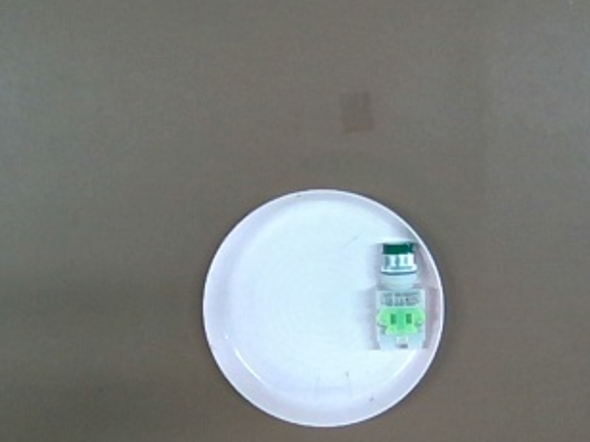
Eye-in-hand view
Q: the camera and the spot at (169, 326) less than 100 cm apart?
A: Yes.
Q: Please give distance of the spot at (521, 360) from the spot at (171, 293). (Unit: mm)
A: 283 mm.
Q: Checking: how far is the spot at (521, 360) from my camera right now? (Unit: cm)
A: 57.1 cm.
